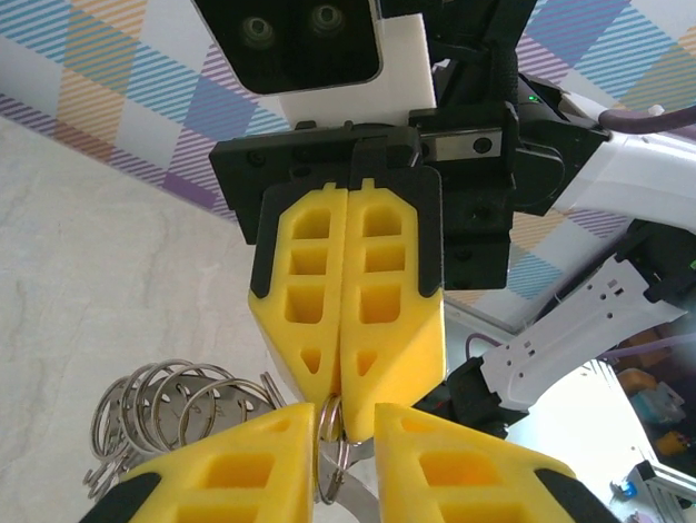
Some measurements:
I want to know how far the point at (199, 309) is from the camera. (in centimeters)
54cm.

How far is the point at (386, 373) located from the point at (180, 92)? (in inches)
25in.

